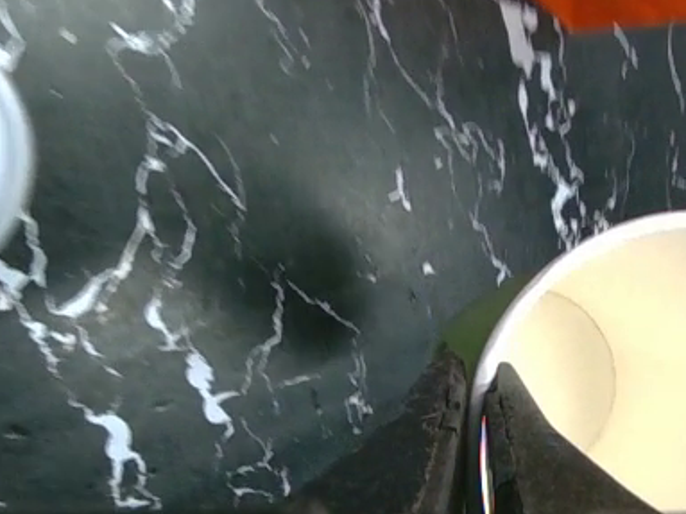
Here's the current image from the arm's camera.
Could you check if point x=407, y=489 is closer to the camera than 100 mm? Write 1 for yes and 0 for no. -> 1
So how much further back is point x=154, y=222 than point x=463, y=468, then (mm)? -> Approximately 165 mm.
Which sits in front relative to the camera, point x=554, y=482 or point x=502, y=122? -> Looks like point x=554, y=482.
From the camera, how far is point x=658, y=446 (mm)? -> I'd estimate 180 mm.
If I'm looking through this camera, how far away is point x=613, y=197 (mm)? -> Depth: 354 mm.
